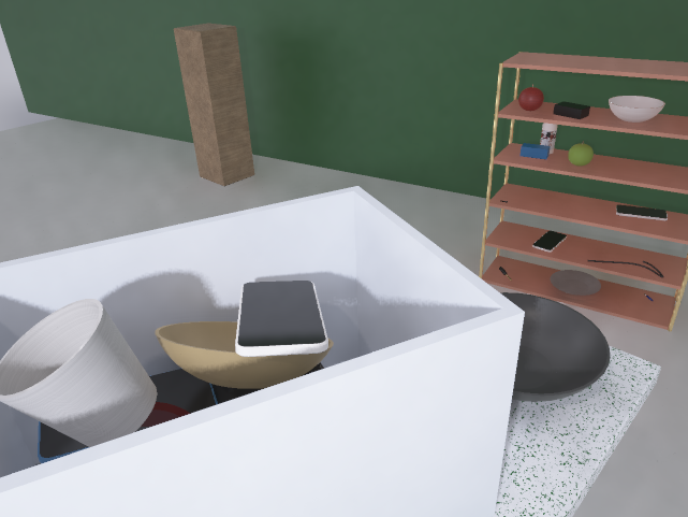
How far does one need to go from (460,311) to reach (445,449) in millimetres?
105

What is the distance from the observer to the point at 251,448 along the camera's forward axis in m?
0.331

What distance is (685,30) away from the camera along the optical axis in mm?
2106

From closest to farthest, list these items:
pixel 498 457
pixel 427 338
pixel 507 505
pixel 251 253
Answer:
pixel 427 338
pixel 498 457
pixel 507 505
pixel 251 253

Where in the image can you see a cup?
(84, 384)

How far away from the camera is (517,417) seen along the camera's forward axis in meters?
0.592

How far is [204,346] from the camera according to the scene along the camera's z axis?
53.7cm

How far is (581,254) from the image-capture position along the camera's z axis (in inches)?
77.92

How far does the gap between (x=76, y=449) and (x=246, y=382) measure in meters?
0.157

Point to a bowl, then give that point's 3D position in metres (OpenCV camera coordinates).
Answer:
(229, 362), at (-0.087, 0.079, 0.426)

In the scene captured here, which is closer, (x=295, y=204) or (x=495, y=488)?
(x=495, y=488)

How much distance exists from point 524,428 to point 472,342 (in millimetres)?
258

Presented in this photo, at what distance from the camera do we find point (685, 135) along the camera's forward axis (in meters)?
1.588

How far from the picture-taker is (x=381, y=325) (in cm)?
59.7

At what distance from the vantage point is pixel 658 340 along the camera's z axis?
1.817m

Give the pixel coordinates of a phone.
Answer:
(279, 319)

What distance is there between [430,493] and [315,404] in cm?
16.0

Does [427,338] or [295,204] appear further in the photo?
[295,204]

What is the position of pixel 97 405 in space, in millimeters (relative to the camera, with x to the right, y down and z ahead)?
(-168, 101, 384)

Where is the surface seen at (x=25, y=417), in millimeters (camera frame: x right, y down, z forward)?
(-302, 151, 534)
